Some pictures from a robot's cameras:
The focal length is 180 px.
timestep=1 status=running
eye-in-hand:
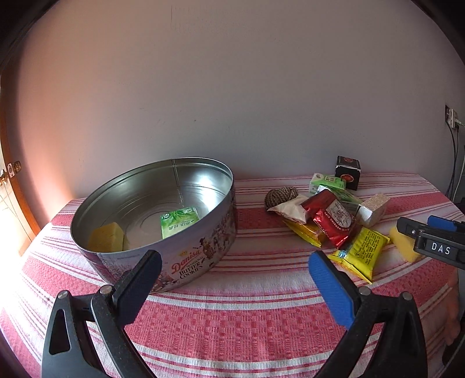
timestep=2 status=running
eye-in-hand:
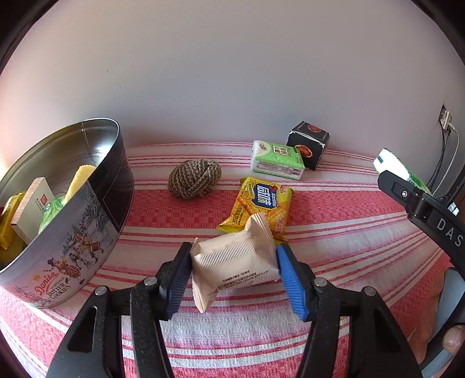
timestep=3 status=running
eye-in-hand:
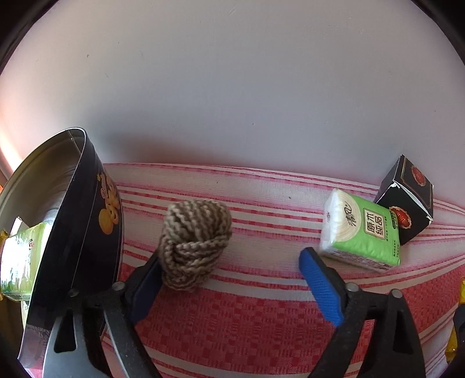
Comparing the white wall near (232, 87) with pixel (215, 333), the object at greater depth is the white wall near (232, 87).
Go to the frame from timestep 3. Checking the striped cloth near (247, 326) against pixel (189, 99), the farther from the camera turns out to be pixel (189, 99).
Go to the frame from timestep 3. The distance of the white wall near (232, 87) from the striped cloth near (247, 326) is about 0.163 m.
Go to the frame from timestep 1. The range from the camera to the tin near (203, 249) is 0.174 m.
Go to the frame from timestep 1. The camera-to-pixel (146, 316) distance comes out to 0.143 m.
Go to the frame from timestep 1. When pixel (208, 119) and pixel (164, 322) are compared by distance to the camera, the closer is pixel (164, 322).
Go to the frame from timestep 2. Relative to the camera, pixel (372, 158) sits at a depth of 0.340 m.
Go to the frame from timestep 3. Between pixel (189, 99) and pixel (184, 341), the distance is 0.174 m.
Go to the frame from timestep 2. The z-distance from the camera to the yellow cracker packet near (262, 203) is 0.162 m.
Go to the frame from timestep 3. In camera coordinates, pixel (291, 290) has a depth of 0.102 m.
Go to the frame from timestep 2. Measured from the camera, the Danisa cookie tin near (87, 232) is 0.100 m away.
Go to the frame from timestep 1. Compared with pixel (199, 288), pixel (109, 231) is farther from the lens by 0.054 m.
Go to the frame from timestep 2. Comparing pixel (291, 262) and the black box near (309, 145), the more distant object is the black box near (309, 145).
